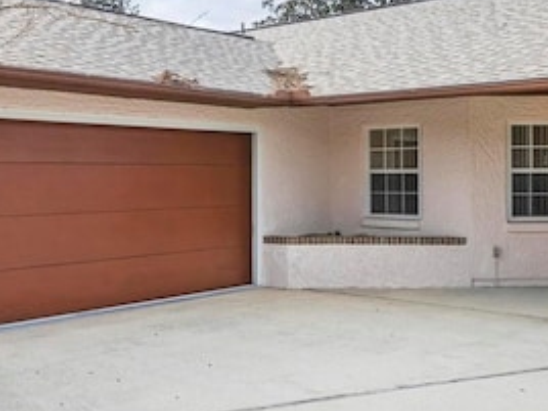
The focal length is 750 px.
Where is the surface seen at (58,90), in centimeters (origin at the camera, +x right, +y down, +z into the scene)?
(-241, -129, 844)

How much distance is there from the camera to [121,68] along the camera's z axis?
28.8ft

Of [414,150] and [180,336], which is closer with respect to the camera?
[180,336]

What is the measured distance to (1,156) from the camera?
8.16 metres

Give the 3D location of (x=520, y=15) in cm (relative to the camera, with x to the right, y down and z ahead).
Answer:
(376, -290, 1106)

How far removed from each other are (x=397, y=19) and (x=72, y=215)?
7.06 m

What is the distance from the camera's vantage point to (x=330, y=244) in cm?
1064

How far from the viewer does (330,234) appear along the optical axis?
11.7 meters

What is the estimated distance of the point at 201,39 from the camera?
11.9m

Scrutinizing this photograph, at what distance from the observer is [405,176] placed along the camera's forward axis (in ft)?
36.9

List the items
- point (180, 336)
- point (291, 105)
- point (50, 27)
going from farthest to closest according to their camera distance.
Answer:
point (291, 105) → point (50, 27) → point (180, 336)

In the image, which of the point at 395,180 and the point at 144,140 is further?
the point at 395,180

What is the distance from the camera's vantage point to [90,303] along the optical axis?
9.09m

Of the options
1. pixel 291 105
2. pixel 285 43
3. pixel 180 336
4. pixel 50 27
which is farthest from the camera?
pixel 285 43

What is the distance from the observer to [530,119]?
1034 centimetres

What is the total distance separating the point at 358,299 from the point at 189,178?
9.08 ft

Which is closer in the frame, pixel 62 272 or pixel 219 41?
pixel 62 272

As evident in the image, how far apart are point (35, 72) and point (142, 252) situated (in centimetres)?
290

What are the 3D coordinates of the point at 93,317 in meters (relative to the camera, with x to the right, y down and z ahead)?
(-2.06, 1.28, 8.74)

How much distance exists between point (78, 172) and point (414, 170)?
16.2 ft

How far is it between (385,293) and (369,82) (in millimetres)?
2911

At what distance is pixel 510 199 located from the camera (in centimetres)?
1047

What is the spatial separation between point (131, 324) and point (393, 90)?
14.4 feet
